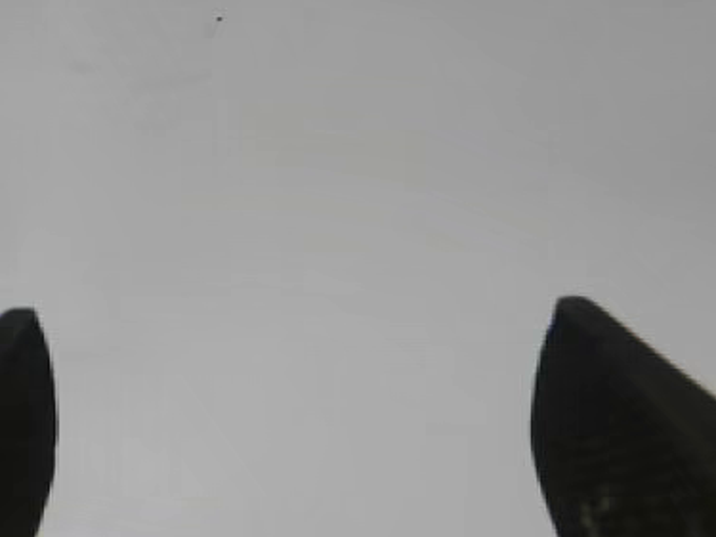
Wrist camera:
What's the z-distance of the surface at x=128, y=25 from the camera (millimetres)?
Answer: 463 mm
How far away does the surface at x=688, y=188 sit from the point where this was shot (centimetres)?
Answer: 41.0 cm
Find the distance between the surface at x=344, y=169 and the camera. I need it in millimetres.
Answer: 416 mm
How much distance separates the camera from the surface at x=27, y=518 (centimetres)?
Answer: 11.1 cm
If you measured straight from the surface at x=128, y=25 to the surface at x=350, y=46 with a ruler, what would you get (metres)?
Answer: 0.114 m
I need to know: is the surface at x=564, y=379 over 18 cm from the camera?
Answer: no
